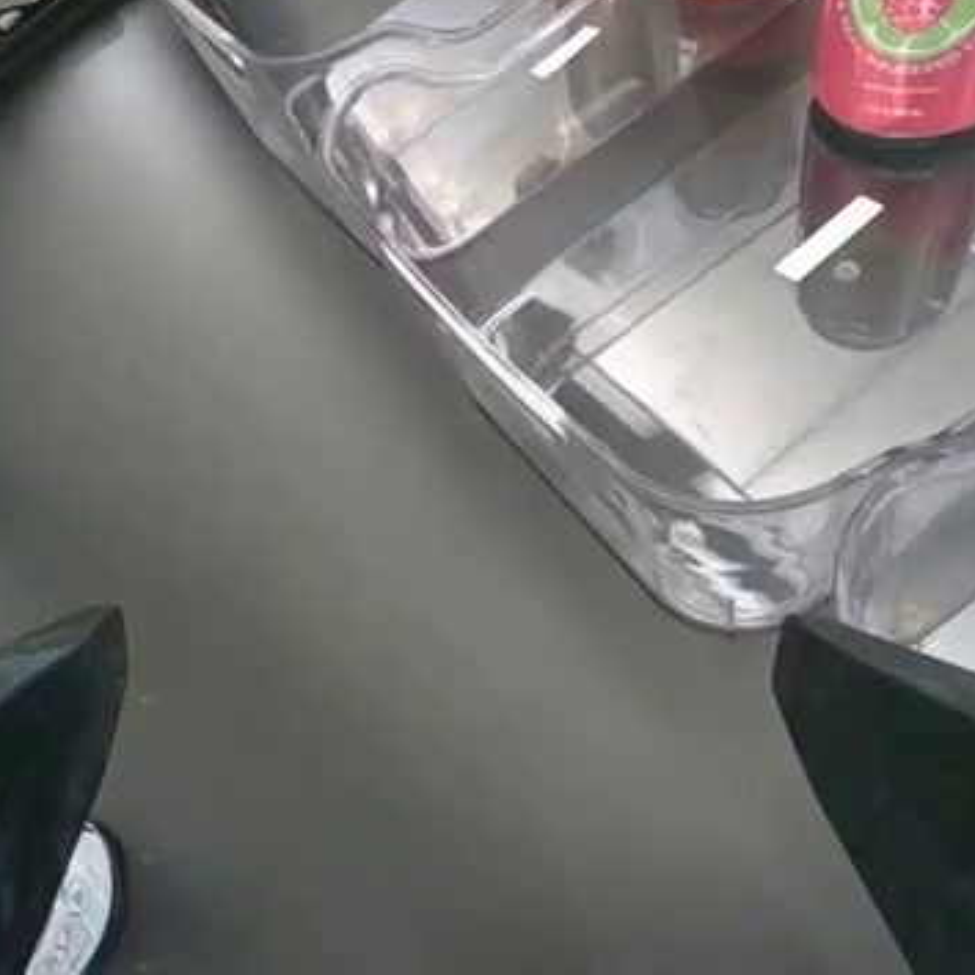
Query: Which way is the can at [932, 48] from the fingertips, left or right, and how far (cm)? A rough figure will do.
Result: 15 cm to the right
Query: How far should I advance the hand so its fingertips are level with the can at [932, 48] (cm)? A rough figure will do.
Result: around 19 cm
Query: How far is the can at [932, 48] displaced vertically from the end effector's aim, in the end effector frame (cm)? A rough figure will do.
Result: 8 cm up
